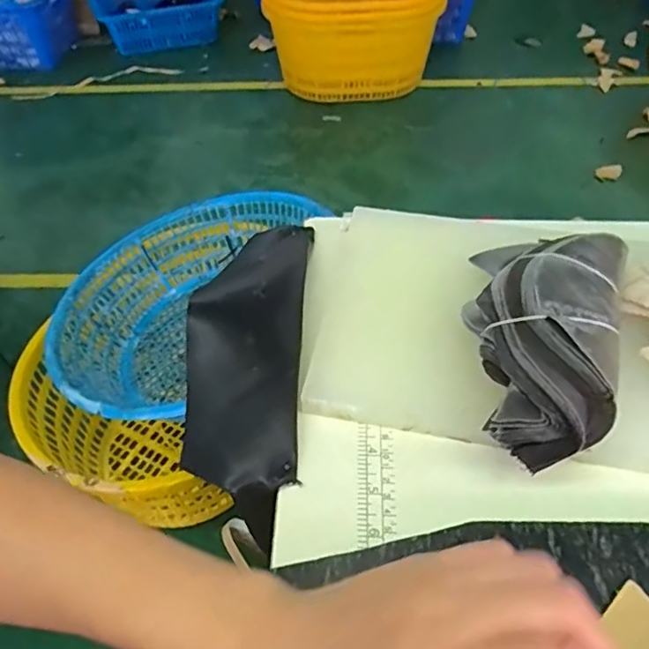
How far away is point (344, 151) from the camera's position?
194.2 centimetres

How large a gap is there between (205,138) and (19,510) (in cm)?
197.6

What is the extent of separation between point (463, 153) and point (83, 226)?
1239mm

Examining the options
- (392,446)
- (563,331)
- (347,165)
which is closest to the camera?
(563,331)

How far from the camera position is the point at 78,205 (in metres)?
1.71

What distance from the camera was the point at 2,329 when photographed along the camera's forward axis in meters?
1.54

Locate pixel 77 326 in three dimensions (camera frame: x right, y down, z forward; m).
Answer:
(-0.463, 0.004, 1.066)

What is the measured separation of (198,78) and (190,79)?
42 millimetres

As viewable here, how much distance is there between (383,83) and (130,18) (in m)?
1.05

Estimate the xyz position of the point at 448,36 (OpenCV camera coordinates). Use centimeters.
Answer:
(50.7, -117.9, 233.1)

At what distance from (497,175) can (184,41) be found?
1.47 metres

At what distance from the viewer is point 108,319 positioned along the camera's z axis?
113.7 centimetres

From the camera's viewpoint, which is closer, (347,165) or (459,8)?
(347,165)

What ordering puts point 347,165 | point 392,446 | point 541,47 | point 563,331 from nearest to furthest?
point 563,331 → point 392,446 → point 347,165 → point 541,47

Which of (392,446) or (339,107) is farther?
(339,107)

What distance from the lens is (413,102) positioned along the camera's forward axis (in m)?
2.08

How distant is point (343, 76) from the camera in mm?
1991

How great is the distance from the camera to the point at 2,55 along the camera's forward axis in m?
2.30

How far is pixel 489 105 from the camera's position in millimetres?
2008

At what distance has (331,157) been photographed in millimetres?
1906

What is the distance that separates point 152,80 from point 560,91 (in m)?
1.54

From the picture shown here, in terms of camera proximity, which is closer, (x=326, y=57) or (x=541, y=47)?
(x=326, y=57)

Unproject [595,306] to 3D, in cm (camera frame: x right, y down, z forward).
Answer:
(16.2, -1.1, 34.1)
